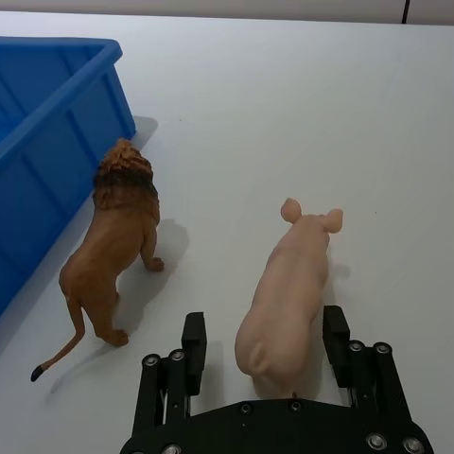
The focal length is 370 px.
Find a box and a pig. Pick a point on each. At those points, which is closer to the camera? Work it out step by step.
Box: pixel (43, 142), depth ≈ 21.8 cm
Pig: pixel (293, 274), depth ≈ 16.5 cm
Compare the depths: 16.5 < 21.8
Closer: pig
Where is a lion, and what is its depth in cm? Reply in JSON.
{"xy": [118, 241], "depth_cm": 18.1}
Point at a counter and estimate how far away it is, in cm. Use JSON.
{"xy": [445, 124], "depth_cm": 29.3}
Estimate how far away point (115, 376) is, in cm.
18.4
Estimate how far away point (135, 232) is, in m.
0.189
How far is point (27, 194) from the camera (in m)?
0.215
